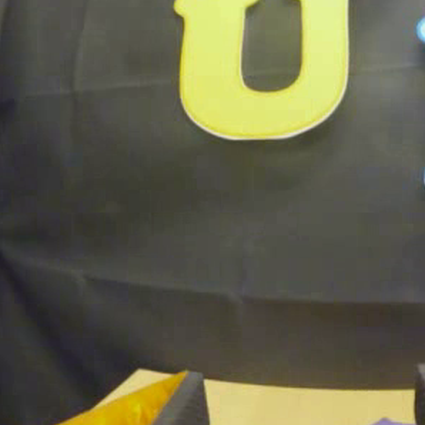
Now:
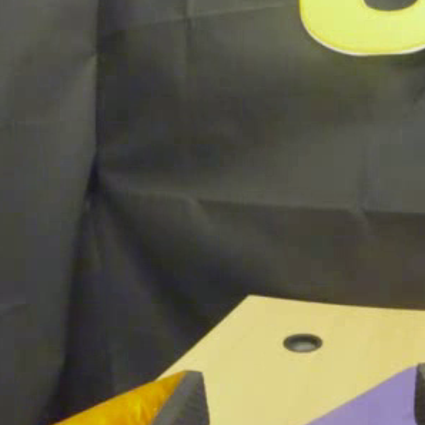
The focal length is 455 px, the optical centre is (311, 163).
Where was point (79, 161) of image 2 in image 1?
out of view
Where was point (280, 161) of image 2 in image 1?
[158, 243]
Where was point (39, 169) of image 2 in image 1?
out of view
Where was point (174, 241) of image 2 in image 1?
[66, 314]
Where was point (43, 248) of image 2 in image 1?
out of view
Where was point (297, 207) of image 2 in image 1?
[176, 289]
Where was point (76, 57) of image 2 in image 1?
out of view
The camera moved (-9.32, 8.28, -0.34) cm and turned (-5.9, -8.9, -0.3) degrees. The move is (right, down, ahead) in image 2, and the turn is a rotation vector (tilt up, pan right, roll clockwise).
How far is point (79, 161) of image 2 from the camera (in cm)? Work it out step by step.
Match in image 1: out of view, so can't triangulate
Estimated depth ≈ 94.8 cm
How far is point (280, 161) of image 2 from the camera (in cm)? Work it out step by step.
Match in image 1: (158, 243)
Lens distortion: too large to triangulate
Estimated depth ≈ 81.9 cm
